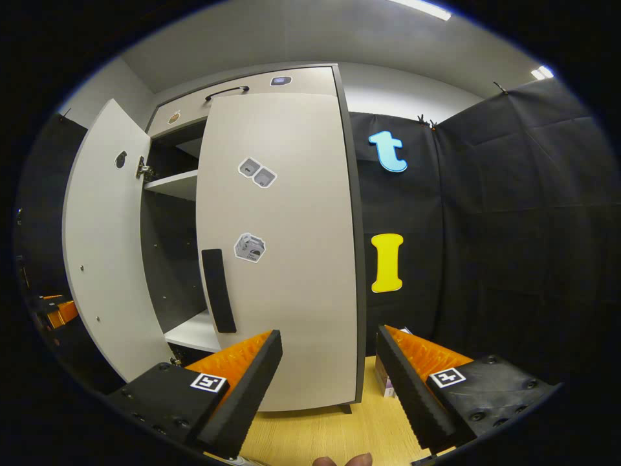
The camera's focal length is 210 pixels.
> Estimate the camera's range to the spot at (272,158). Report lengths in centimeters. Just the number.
31.8
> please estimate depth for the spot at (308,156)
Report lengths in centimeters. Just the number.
32.3
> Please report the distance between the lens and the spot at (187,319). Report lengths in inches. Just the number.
19.1
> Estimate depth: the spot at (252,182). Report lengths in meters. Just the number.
0.315
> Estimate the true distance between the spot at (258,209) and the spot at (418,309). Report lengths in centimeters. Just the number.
99.3
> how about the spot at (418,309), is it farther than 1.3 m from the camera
nope
